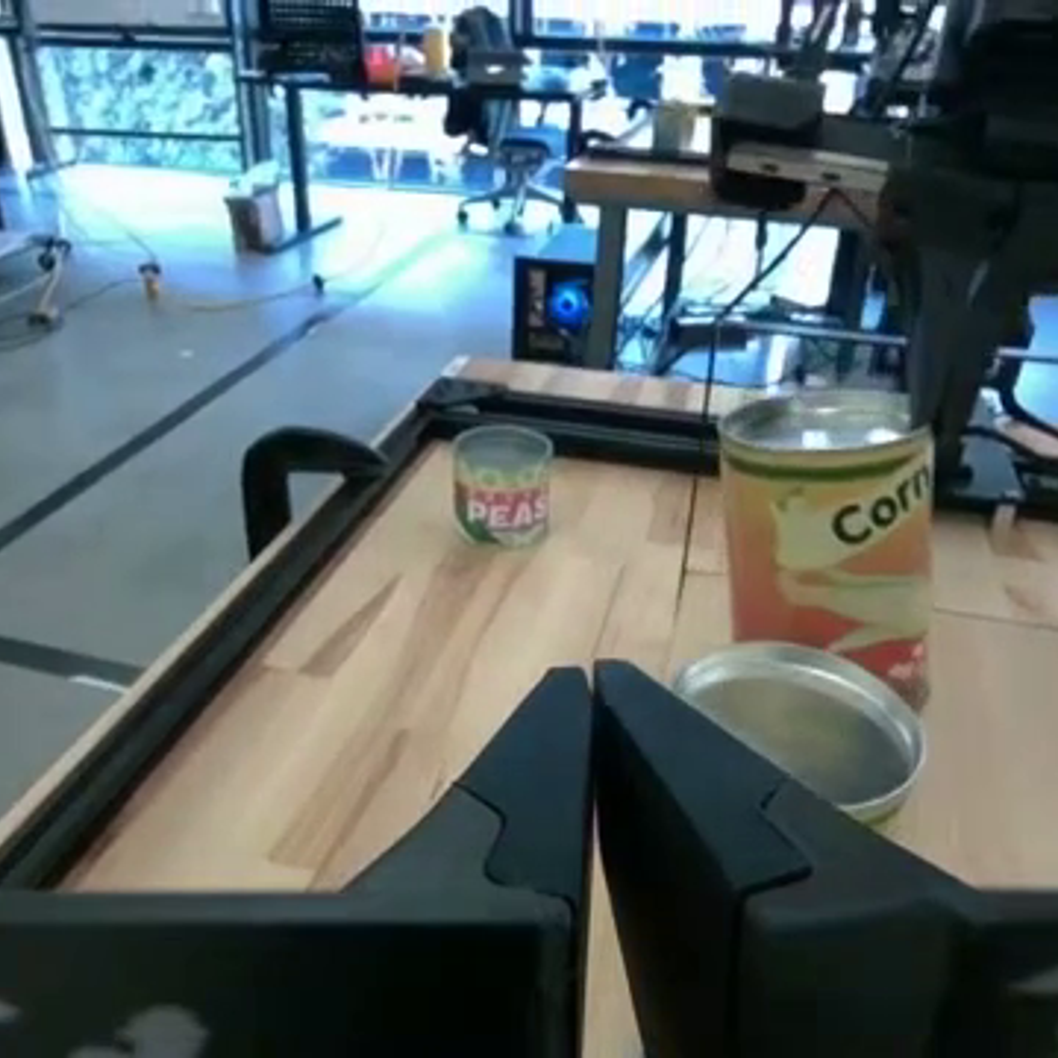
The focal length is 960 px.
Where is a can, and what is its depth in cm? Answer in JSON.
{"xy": [824, 445], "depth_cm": 30.0}
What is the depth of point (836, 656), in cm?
28.0
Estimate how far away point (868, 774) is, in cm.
25.0
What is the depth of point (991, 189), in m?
0.282
